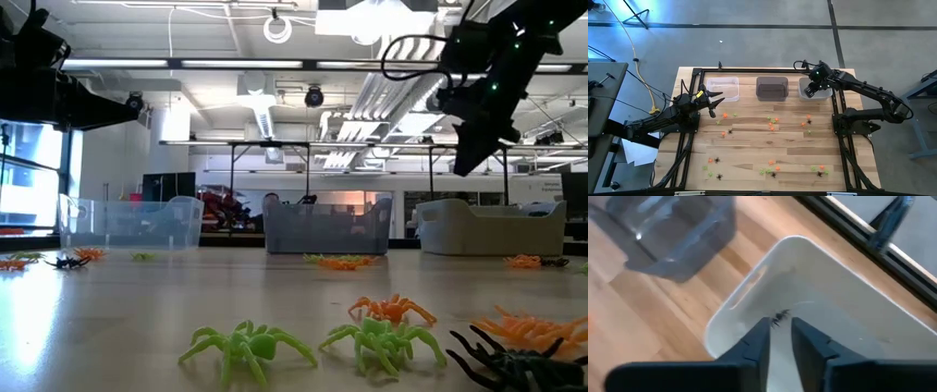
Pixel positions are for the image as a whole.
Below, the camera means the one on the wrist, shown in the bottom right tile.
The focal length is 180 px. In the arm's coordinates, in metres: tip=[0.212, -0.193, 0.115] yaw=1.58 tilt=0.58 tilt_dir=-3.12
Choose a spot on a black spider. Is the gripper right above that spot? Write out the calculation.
Black spider: at (779, 317)
Spot straight below the gripper: (774, 328)
Offset right in the image ≈ 0.008 m
Offset up in the image ≈ 0.015 m
Image right, in the arm's axes = (cos(yaw), sin(yaw)) = (cos(1.58), sin(1.58)) = (-0.009, 1.000)
Image up, in the arm's axes = (-sin(yaw), cos(yaw)) = (-1.000, -0.009)
Move = offset right × image right + offset up × image up = 0.008 × (-0.009, 1.000) + 0.015 × (-1.000, -0.009) = (-0.015, 0.008) m
Goal = tip + move = (0.212, -0.193) + (-0.015, 0.008) = (0.197, -0.185) m
Distance to move = √((-0.015)² + 0.008²) = 0.017 m
Lined up (within 0.02 m)? 0.017 < 0.02, so yes
